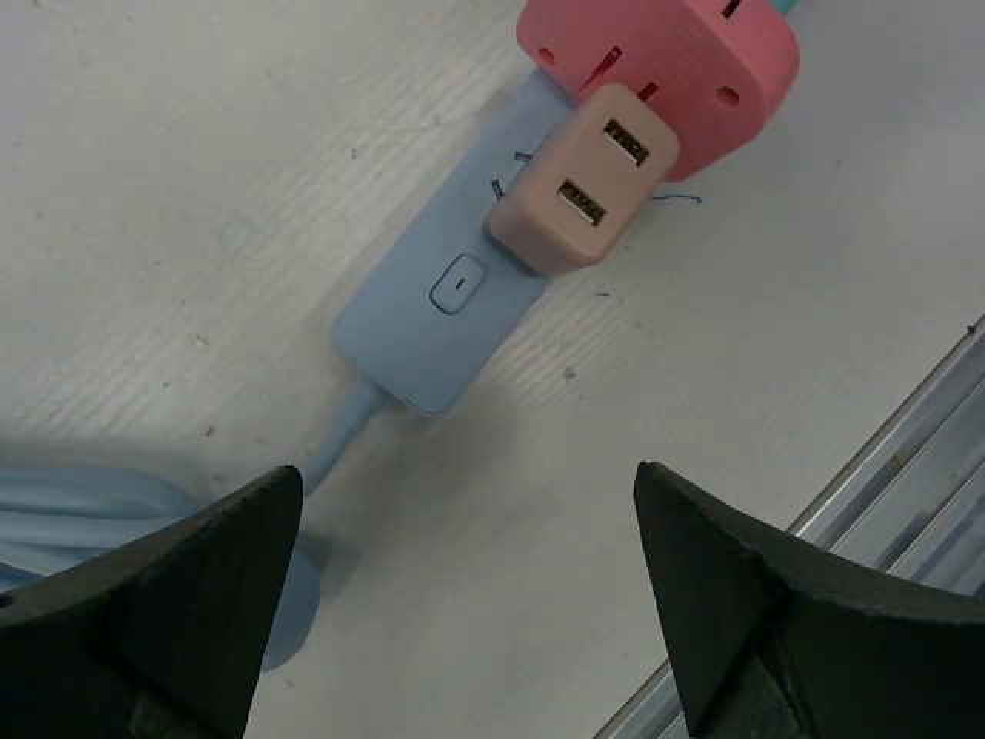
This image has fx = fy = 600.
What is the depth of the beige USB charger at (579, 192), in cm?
14.6
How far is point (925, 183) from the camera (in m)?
0.24
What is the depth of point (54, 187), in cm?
17.6
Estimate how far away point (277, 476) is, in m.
0.13
